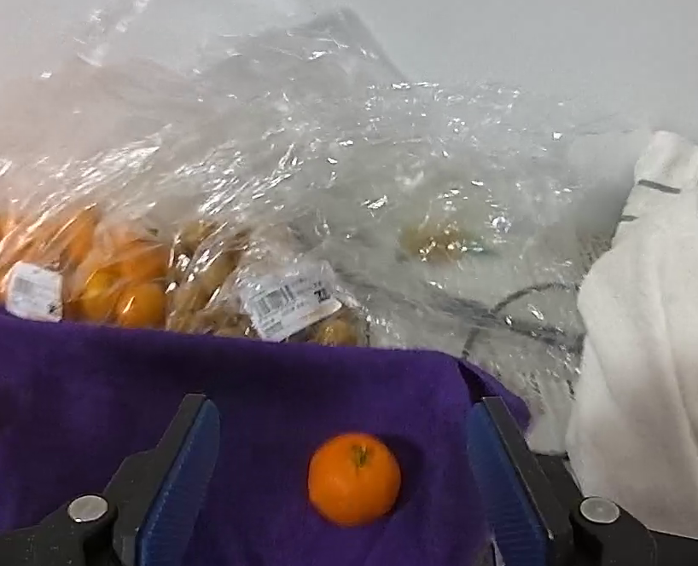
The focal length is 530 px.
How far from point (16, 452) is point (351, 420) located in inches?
7.66

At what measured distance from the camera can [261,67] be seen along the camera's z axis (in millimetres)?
312

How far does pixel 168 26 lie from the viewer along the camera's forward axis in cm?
30.4

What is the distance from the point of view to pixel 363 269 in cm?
30.8

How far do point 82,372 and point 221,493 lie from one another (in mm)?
115

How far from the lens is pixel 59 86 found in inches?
11.27

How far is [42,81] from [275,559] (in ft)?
1.028

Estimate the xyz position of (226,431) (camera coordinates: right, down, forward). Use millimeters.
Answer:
(-65, 79, 267)

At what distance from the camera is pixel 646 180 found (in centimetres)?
35.2

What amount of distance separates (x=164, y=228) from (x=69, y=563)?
1.004 ft

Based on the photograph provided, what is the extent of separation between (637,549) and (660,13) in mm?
377

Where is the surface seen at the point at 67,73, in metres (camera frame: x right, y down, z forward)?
(-0.181, -0.134, 0.285)

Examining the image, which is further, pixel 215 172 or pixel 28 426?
pixel 215 172

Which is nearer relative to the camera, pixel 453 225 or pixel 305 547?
pixel 305 547

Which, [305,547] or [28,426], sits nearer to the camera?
[305,547]

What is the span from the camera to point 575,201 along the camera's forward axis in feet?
1.041

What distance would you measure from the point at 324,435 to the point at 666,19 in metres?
0.365

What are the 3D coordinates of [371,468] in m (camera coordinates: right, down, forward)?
(0.010, 0.081, 0.221)

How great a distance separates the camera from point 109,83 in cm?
29.6

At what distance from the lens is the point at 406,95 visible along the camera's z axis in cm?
28.9

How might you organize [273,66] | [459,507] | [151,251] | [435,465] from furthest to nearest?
[151,251] > [273,66] > [435,465] > [459,507]

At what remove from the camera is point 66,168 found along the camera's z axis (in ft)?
1.060

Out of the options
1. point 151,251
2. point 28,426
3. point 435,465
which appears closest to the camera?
point 435,465
